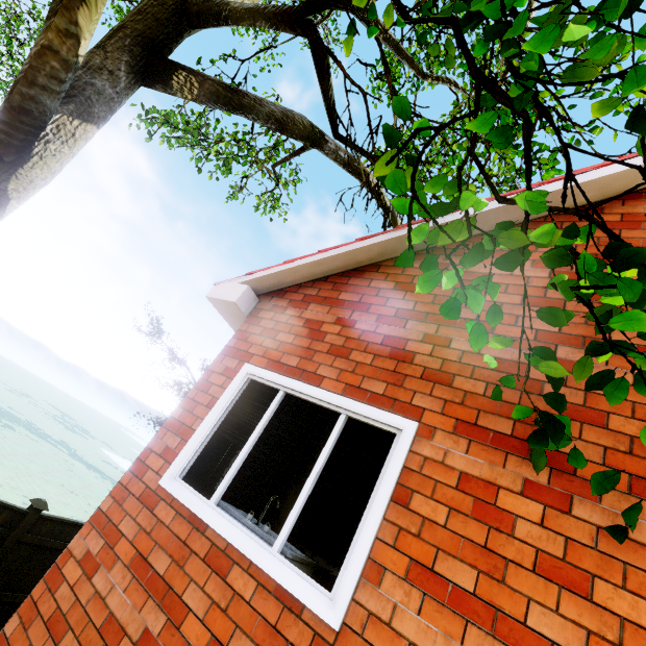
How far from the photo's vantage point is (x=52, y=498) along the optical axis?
15.5m

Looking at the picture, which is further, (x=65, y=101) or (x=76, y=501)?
(x=76, y=501)

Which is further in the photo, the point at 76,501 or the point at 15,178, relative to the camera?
the point at 76,501

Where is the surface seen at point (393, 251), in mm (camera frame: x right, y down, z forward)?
(847, -859, 4019)

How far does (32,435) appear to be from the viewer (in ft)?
79.7

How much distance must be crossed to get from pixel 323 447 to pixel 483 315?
191 centimetres

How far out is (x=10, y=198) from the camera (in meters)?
3.07

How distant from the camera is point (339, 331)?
3.61 m

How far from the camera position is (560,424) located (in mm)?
1480

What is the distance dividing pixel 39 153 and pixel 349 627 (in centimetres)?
461

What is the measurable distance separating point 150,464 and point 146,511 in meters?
0.45

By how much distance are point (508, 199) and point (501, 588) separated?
2742 mm

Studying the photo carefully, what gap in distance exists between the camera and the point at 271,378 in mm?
3473

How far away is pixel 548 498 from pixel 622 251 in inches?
61.1

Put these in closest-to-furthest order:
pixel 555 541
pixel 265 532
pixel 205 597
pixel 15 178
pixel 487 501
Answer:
pixel 555 541 → pixel 487 501 → pixel 205 597 → pixel 265 532 → pixel 15 178

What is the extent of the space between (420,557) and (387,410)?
1.04m

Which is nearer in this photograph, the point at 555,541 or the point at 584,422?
the point at 555,541

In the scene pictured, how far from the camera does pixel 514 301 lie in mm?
3095

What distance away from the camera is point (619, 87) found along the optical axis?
5.05 m

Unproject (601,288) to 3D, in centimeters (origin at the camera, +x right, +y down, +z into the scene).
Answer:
(124, -15, 149)

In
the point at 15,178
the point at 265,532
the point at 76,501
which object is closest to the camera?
the point at 265,532

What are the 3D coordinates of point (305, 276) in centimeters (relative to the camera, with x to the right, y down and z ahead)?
(-22, -60, 432)

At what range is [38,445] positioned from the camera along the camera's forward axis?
22.5 metres
